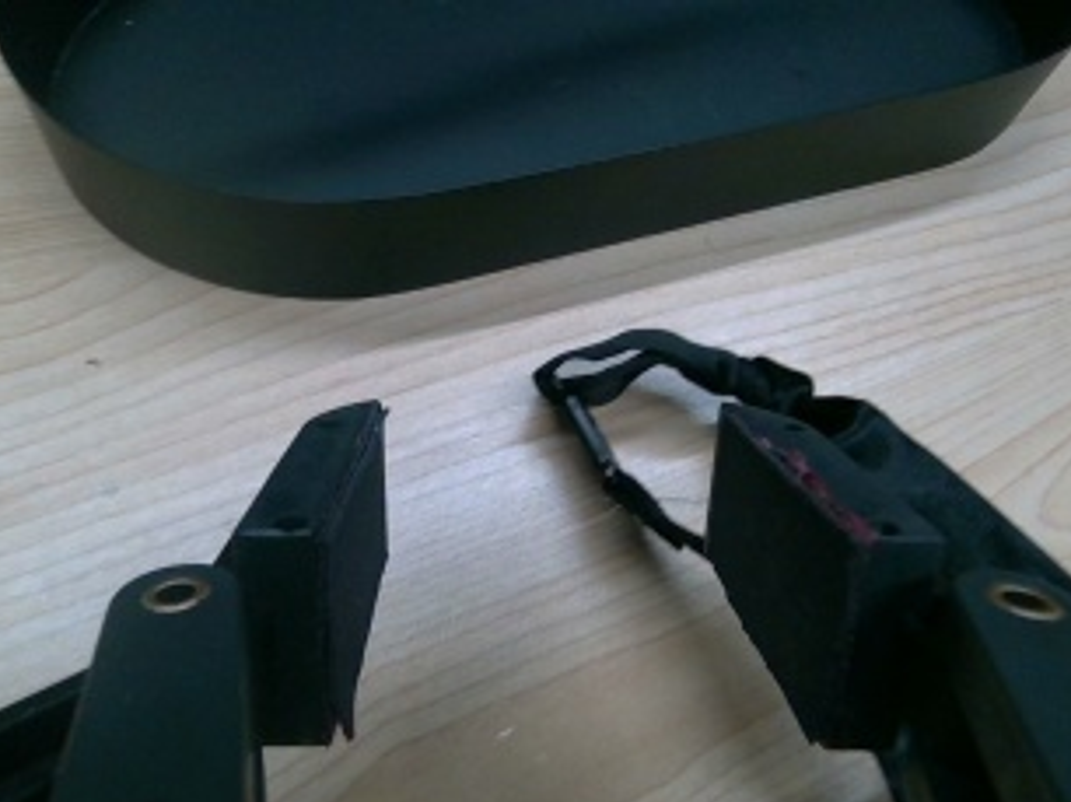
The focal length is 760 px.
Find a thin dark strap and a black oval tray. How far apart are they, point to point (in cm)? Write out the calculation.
Thin dark strap: at (757, 379), depth ≈ 14.9 cm
Black oval tray: at (330, 148), depth ≈ 19.3 cm
Difference across the image ≈ 11.1 cm
Depth difference = 19.3 − 14.9 = 4.4 cm
Straight-line distance = √(difference across the image² + depth difference²) = √(11.1² + 4.4²) = 11.9 cm
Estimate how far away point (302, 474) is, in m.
0.084
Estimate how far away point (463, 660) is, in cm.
13.4
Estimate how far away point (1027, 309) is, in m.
0.186
